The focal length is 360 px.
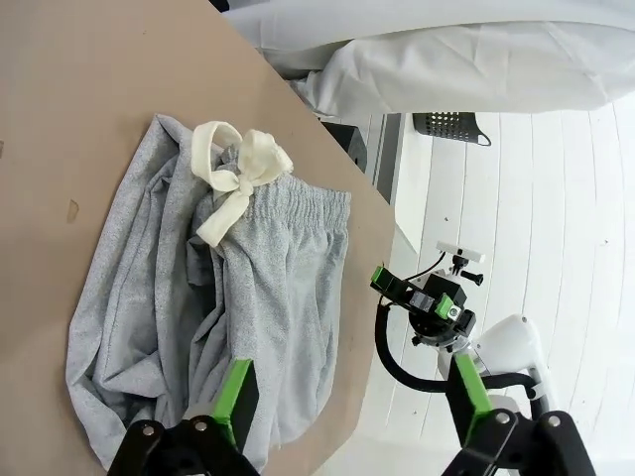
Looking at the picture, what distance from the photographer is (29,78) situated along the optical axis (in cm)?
12.6

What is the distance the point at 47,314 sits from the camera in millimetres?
156

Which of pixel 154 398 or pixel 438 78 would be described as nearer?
pixel 154 398

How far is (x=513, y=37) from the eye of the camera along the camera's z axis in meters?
0.340

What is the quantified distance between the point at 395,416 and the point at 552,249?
3.689ft

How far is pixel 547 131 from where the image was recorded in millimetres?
1517

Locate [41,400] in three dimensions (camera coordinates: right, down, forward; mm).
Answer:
(-159, 91, 148)

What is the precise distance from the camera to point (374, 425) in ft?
5.388

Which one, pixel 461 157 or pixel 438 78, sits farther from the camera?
pixel 461 157

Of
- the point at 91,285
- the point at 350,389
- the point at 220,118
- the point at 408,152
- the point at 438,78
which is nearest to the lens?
the point at 91,285

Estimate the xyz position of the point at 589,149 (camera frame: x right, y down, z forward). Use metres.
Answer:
(1.409, -0.483, 1.426)

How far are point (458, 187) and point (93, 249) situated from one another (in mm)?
1708

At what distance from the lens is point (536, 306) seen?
1.471 metres

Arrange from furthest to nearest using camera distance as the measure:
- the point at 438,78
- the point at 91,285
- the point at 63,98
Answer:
1. the point at 438,78
2. the point at 91,285
3. the point at 63,98

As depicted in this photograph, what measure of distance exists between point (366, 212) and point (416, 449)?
1.469m

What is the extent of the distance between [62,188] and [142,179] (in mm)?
58

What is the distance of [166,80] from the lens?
214 millimetres

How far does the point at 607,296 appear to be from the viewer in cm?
133.1

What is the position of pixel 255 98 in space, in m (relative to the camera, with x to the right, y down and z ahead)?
(-0.057, -0.134, 0.312)

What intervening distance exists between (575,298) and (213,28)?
1.818 meters

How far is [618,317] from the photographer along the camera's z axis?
1.289m

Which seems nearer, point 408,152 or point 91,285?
point 91,285

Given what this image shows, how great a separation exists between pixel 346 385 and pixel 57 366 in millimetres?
613
